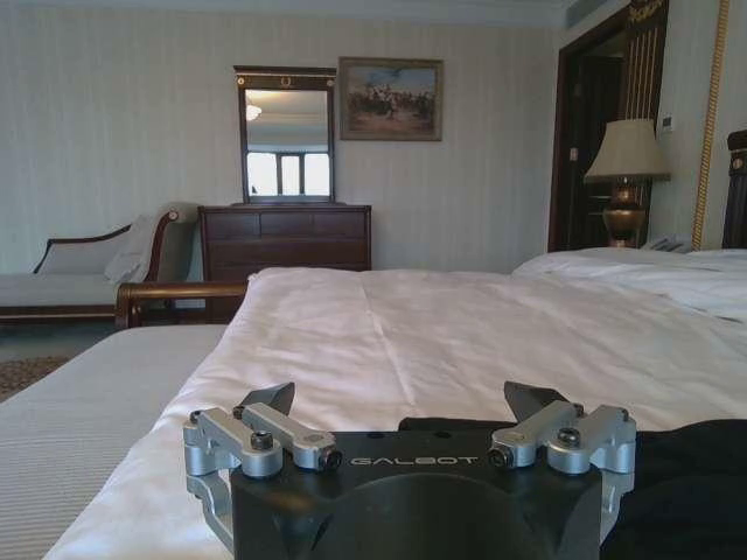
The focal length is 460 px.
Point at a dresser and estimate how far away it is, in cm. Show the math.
Pixel: (283, 240)
Endpoints: (201, 244), (369, 238)
Span in the image = √((369 - 201)² + (244 - 238)²) = 168 px
Physical span ≈ 112.4 cm
Distance from the camera = focal length · physical span / span in the image = 460 · 112.4 / 168 = 307.8 cm
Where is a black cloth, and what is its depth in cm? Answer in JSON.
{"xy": [690, 467], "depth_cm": 38.7}
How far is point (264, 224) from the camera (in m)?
3.088
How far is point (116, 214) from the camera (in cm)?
339.7
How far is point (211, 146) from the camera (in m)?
3.414
